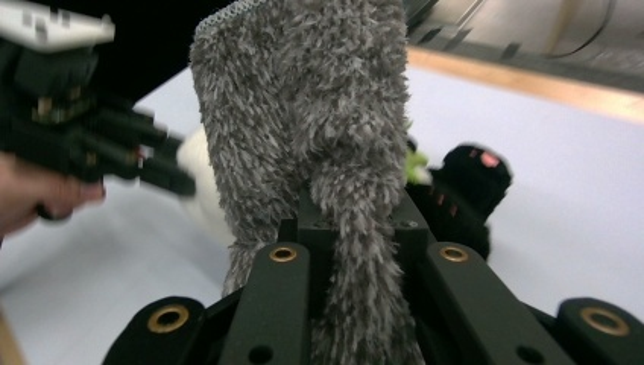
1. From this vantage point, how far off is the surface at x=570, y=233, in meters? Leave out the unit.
0.263
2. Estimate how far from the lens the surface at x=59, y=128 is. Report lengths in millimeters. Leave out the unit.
214
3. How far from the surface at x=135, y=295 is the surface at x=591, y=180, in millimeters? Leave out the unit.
422
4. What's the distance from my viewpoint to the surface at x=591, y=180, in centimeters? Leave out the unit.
28.8
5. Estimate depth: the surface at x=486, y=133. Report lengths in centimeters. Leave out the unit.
34.2
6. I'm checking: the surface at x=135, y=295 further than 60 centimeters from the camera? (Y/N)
N
